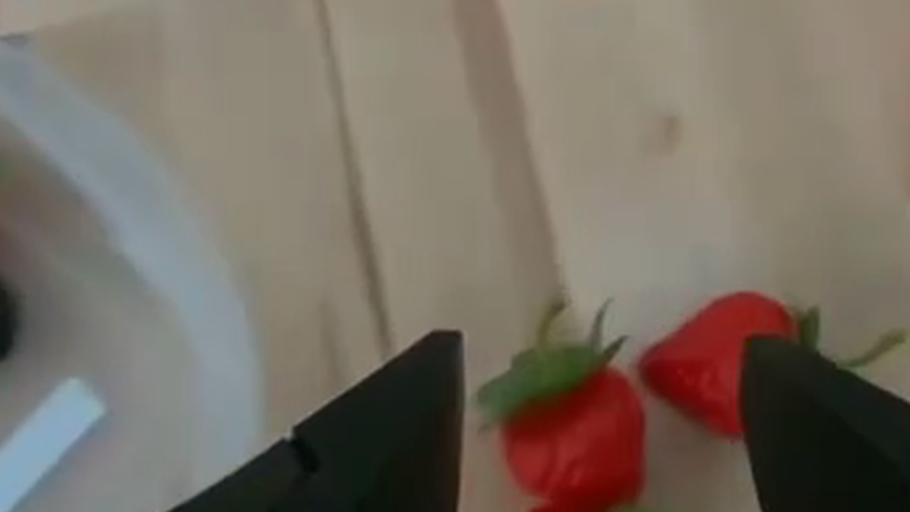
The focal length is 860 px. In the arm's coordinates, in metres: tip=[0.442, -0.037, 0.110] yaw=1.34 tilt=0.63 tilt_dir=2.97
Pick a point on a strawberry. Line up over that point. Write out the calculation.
Strawberry: at (563, 399)
Spot straight below the gripper: (592, 402)
Gap right in the image: about -0.006 m
Gap up in the image: about 0.001 m
Image right, in the arm's axes = (cos(yaw), sin(yaw)) = (cos(1.34), sin(1.34)) = (0.229, 0.973)
Image up, in the arm's axes = (-sin(yaw), cos(yaw)) = (-0.973, 0.229)
Move = gap right * image right + gap up * image up = -0.006 * (0.229, 0.973) + 0.001 * (-0.973, 0.229) = (-0.002, -0.006) m
New position = tip + move = (0.442, -0.037) + (-0.002, -0.006) = (0.440, -0.043) m
Length of the move = sqrt((-0.002)^2 + (-0.006)^2) = 0.006 m
Already lined up (within 0.02 m)? 0.006 < 0.02, so yes
